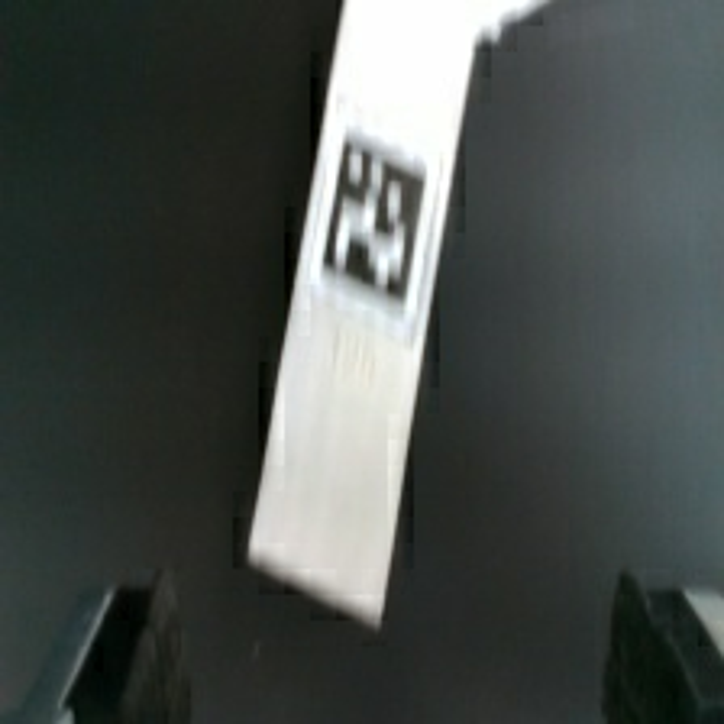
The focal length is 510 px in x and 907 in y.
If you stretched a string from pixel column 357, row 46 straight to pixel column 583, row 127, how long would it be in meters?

0.070 m

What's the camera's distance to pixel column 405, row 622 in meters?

0.141 m

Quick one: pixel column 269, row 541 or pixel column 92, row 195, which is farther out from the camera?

pixel column 92, row 195

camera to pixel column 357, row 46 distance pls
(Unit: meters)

0.117 m

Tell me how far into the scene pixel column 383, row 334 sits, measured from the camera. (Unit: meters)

0.114 m

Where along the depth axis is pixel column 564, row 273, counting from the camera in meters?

0.144 m

